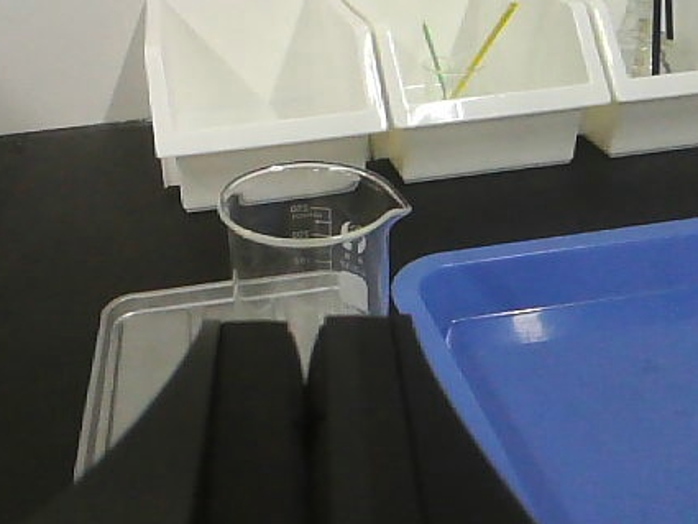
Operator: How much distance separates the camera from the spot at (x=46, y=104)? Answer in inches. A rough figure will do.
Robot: 28 in
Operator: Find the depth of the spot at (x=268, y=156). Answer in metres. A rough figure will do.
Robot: 0.54 m
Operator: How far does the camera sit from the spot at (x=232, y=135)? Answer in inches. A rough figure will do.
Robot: 20 in
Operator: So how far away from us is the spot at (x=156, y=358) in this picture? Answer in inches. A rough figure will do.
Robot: 16 in
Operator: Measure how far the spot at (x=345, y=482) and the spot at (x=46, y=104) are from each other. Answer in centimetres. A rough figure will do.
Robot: 69 cm
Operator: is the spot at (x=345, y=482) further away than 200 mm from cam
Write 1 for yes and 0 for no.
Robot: 0
